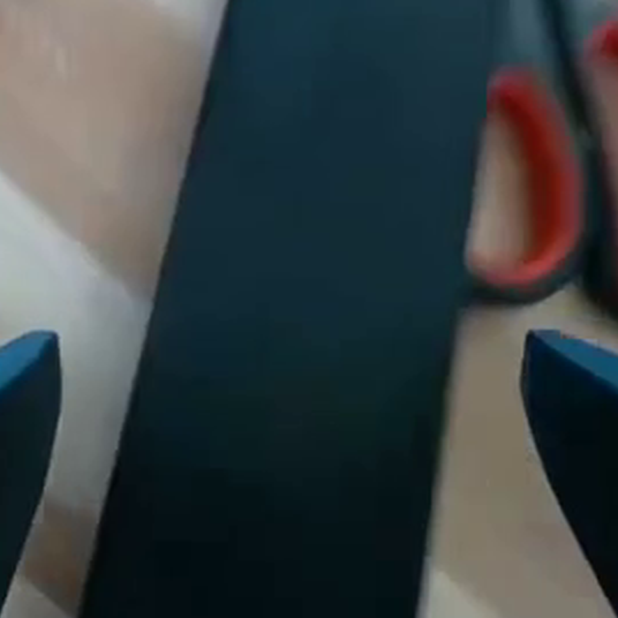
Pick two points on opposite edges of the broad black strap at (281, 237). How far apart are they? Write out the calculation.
True size ≈ 5.2 cm
Opposite edges: (175, 222), (459, 262)
Size in pixels = sqrt((459 - 175)^2 + (262 - 222)^2) = 287 px
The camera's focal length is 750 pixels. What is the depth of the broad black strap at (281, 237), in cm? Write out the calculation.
Distance = focal length * true size / size in pixels = 750 * 5.2 / 287 = 13.6 cm
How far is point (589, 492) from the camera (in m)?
0.089
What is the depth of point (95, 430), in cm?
12.1
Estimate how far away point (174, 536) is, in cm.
11.4
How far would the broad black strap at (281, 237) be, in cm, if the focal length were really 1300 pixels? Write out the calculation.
Distance = focal length * true size / size in pixels = 1300 * 5.2 / 287 = 23.6 cm
